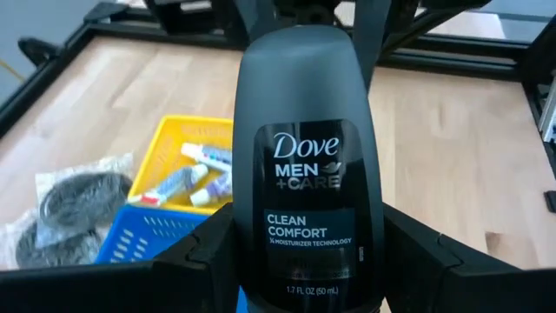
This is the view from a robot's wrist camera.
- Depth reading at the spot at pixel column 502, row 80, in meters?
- 0.41 m
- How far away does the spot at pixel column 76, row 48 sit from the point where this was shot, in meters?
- 0.47 m
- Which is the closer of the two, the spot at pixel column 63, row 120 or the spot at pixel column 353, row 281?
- the spot at pixel column 353, row 281
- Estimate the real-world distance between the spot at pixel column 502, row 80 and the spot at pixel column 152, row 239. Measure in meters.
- 0.52 m
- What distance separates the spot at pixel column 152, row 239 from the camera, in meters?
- 0.29 m
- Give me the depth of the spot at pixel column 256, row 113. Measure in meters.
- 0.06 m
